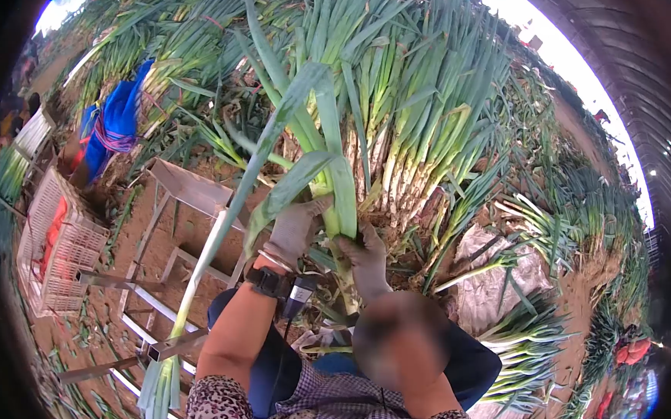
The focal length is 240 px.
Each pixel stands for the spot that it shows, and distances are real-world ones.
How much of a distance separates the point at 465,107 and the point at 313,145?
0.68m

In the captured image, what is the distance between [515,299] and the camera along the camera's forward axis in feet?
3.19

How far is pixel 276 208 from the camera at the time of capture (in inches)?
10.51

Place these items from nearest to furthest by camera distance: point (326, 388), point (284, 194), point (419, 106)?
point (284, 194), point (326, 388), point (419, 106)

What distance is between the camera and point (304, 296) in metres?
0.32

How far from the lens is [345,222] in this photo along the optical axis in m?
0.39

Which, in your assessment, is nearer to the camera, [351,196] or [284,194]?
[284,194]

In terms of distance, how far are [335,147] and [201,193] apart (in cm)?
40.8

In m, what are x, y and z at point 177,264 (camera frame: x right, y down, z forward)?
(-0.570, 0.194, 0.694)

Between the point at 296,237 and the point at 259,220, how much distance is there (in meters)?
0.08

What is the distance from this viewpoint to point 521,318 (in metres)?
0.92

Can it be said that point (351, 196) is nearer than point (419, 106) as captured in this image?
Yes

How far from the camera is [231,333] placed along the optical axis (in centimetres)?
25.6

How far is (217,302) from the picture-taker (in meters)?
0.33

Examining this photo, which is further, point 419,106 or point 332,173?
point 419,106

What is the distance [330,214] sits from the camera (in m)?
0.39

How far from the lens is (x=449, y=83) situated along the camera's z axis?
2.196ft

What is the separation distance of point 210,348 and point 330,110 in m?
0.38

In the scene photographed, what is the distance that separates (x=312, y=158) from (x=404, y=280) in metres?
0.74

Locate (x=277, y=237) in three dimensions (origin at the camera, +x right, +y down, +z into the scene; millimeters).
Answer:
(-84, 40, 333)

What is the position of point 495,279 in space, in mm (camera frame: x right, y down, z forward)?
(845, 373, 998)

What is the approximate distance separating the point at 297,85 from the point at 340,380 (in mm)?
539

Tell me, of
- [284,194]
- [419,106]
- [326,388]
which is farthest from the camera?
[419,106]
